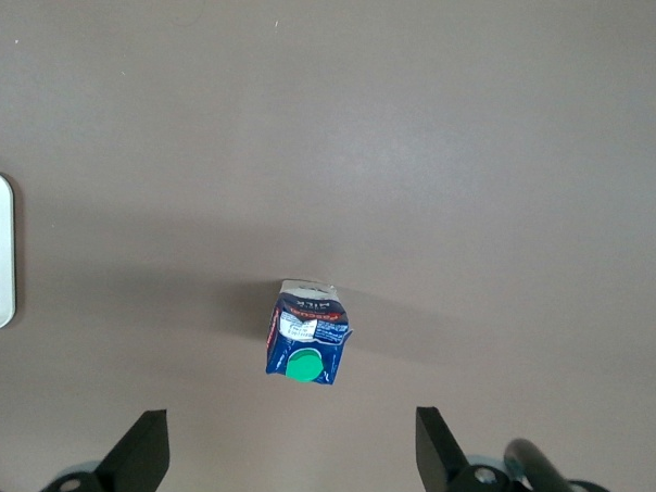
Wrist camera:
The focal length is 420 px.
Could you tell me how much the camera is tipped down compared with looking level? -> 82 deg
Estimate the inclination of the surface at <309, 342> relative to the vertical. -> 81 deg
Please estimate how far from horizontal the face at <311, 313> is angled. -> 89 deg
